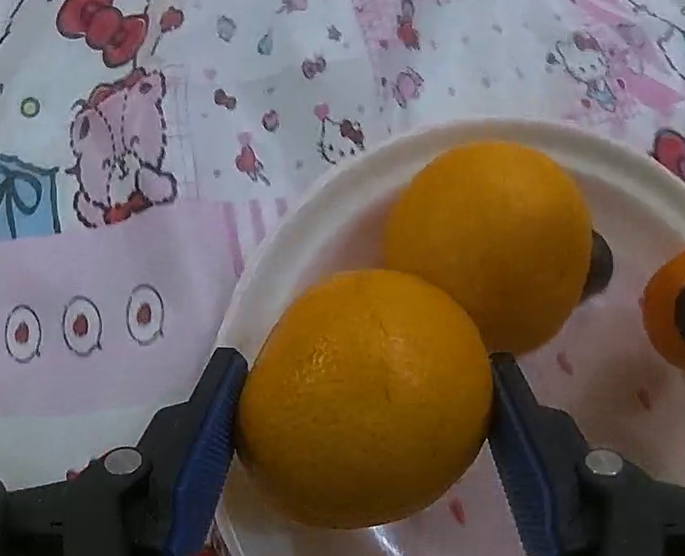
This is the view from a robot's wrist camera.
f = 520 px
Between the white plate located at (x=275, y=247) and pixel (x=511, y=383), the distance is 0.08 m.
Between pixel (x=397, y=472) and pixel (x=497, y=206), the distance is 0.07 m.
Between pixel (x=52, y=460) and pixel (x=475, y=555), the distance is 0.14 m.
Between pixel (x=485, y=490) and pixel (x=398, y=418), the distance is 0.09 m.
